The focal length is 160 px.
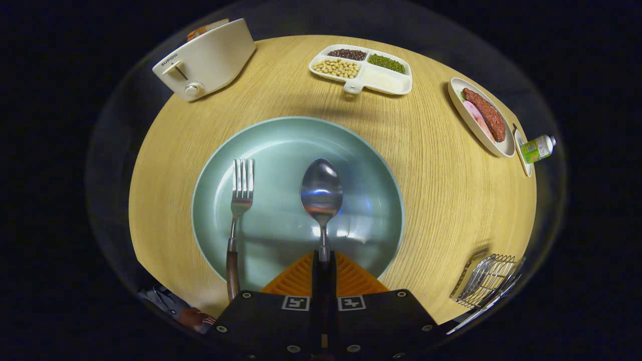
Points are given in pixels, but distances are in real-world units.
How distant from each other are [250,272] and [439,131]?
0.31 meters

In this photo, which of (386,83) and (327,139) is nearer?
(327,139)

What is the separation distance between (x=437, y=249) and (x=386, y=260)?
8.7cm

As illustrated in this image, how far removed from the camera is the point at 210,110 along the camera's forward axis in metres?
0.19

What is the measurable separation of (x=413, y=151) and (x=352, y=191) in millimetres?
98

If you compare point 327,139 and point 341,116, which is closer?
point 327,139

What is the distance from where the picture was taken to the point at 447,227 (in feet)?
0.52

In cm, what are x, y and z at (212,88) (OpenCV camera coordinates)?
(-19.2, -19.2, 17.7)

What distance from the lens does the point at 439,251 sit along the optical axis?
155 mm

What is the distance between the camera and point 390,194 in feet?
0.47

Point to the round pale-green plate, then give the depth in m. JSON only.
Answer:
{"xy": [281, 140], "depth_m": 0.161}

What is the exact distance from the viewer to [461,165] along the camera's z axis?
168 mm

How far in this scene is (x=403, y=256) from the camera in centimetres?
15.7

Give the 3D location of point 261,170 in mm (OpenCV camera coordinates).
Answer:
(-67, -19, 162)

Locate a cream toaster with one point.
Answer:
(205, 60)

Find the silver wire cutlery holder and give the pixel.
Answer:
[489, 281]

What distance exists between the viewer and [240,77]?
0.21 m

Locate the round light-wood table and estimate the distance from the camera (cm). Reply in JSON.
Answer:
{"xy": [441, 190], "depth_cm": 16.6}

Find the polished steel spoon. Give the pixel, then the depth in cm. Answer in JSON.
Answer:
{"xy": [321, 193], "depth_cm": 14.6}

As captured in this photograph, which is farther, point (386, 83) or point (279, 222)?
point (386, 83)

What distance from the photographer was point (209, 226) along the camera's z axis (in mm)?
143

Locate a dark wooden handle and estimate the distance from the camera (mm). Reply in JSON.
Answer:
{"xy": [232, 271], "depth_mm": 117}

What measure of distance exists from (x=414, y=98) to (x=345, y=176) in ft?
0.61
